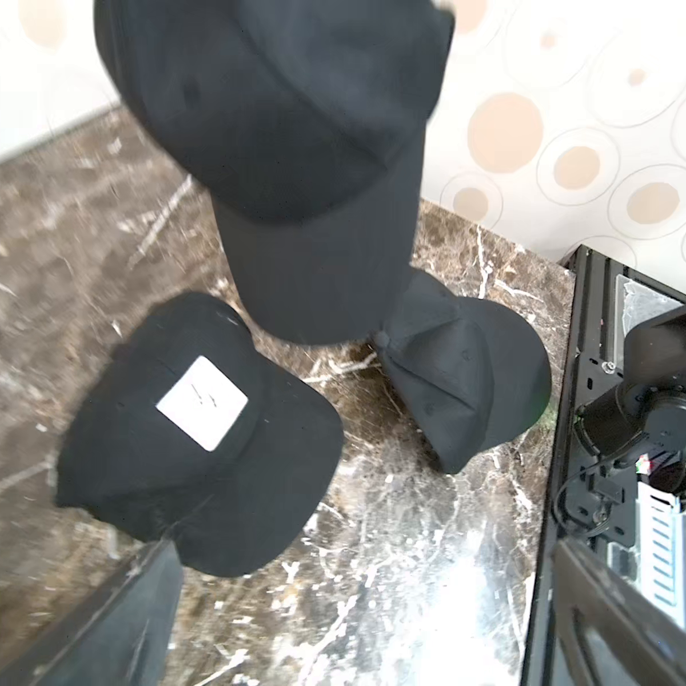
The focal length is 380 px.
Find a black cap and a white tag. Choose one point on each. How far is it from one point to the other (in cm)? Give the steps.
Black cap: at (200, 455), depth: about 28.1 cm
White tag: at (204, 403), depth: about 28.8 cm
Gap in the image plane: about 3.5 cm
Depth gap = 28.8 - 28.1 = 0.7 cm
Straight-line distance = sqrt(gap in the image plane^2 + depth gap^2) = sqrt(3.5^2 + 0.7^2) = 3.6 cm
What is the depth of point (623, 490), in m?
0.37
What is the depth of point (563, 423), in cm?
41.9
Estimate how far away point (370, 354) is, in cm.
41.8
